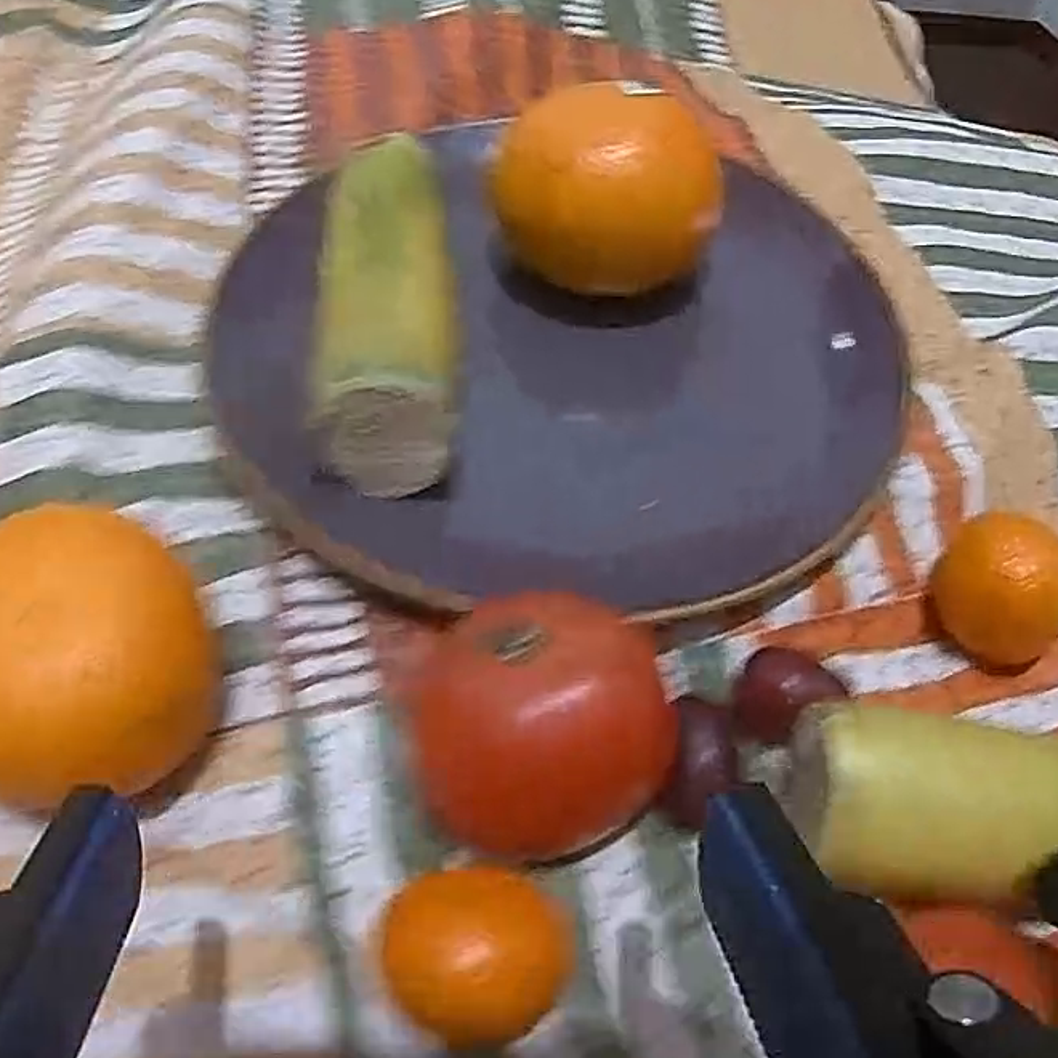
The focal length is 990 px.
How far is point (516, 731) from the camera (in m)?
0.166
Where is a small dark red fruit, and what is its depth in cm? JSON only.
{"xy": [783, 678], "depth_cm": 19.3}
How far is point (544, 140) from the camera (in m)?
0.250
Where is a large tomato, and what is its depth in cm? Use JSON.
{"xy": [542, 730], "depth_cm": 16.6}
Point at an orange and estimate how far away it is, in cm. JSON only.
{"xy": [69, 643], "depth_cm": 17.3}
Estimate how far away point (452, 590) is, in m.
0.210
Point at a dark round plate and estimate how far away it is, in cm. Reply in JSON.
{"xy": [675, 456], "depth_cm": 24.8}
